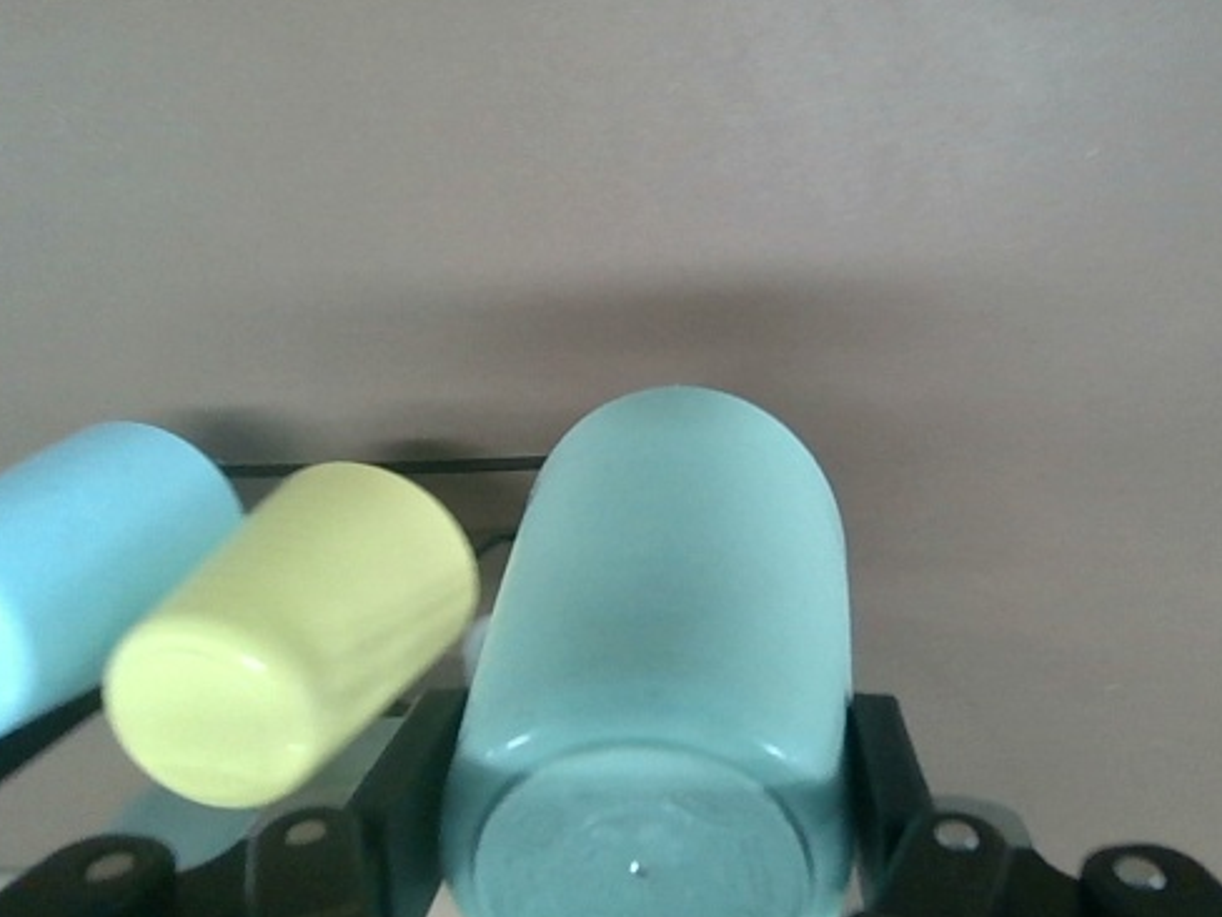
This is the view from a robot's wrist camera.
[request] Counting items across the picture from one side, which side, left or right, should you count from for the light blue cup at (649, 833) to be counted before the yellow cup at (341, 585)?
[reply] right
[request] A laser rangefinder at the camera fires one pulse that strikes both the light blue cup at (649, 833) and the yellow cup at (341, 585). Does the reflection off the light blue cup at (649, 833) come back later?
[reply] no
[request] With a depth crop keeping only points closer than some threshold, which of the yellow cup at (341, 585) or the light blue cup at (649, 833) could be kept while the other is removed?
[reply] the light blue cup
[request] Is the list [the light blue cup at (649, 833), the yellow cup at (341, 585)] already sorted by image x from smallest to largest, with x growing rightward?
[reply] no
